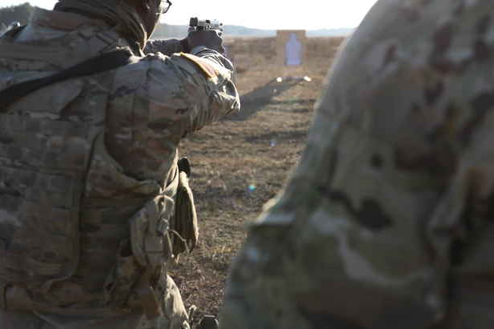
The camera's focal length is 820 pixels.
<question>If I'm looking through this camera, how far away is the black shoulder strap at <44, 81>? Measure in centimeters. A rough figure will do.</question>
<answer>Roughly 171 cm from the viewpoint.</answer>
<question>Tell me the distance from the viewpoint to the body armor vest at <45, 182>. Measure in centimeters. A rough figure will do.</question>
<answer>Its depth is about 171 cm.</answer>
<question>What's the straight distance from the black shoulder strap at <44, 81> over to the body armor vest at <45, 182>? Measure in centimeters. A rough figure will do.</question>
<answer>The distance is about 21 cm.</answer>
